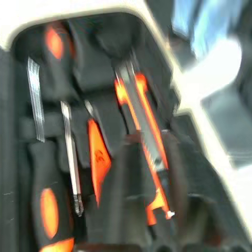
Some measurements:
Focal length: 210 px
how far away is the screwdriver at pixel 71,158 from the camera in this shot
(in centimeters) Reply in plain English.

The estimated depth of the screwdriver at pixel 71,158 from the camera is 16.5 cm.

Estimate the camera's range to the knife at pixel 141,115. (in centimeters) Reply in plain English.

From the viewpoint of this photo, the knife at pixel 141,115 is 17.8 cm away.

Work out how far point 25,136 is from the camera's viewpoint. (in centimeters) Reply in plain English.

The distance from the camera to point 25,136 is 17.3 cm.

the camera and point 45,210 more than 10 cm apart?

Yes.

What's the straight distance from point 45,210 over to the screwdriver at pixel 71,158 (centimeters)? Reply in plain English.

Between point 45,210 and the screwdriver at pixel 71,158, the distance is 4.1 cm.

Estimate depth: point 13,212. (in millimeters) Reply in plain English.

Measured from the camera, point 13,212 is 143 mm away.

